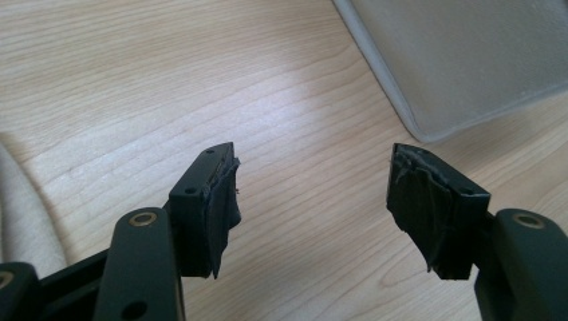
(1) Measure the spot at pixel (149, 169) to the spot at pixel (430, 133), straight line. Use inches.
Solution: around 5.9 inches
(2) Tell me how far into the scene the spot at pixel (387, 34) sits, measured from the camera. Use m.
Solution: around 0.157 metres
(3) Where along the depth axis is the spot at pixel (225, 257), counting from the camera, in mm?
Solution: around 138 millimetres
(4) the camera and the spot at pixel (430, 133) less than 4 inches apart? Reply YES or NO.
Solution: NO
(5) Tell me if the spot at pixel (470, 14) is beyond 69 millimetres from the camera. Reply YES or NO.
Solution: YES
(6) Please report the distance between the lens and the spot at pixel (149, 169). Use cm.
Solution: around 13.8 centimetres
